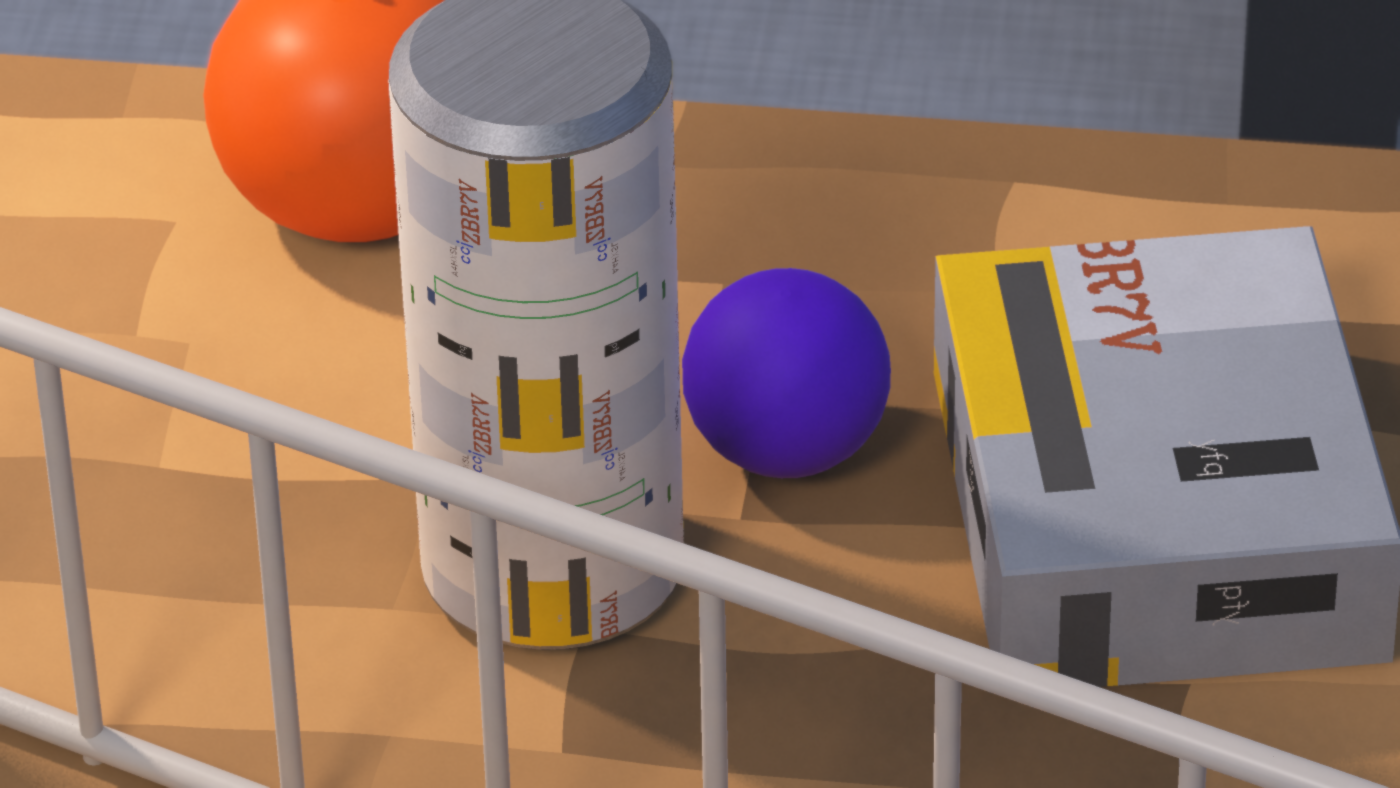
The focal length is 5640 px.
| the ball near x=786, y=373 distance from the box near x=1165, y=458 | 3 inches |
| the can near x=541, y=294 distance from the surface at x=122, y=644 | 5 inches |
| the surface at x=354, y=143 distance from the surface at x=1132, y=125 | 55 inches |
